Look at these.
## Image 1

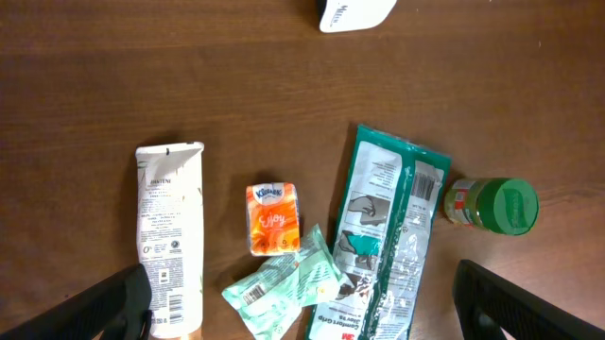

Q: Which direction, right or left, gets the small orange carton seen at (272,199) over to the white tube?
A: left
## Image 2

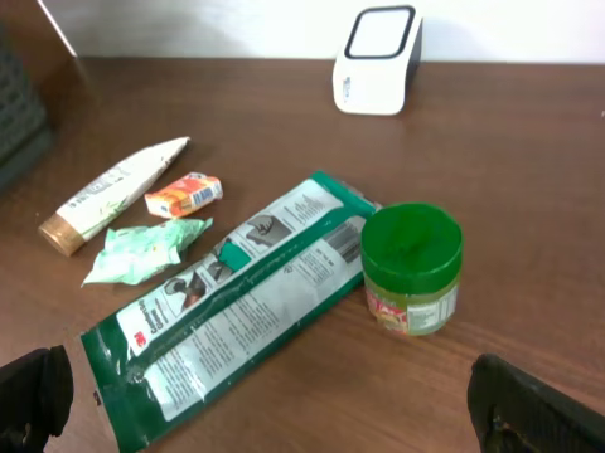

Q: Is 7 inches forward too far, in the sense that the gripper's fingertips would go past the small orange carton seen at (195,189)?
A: nope
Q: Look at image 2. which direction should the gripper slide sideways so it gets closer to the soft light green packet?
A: left
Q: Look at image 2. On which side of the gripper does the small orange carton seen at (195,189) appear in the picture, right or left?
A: left
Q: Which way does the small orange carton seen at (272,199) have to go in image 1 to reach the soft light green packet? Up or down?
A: down
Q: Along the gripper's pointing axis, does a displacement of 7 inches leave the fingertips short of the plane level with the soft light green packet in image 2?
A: yep
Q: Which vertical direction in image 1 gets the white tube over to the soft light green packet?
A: down
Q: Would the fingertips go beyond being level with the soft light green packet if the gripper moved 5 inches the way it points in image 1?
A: nope
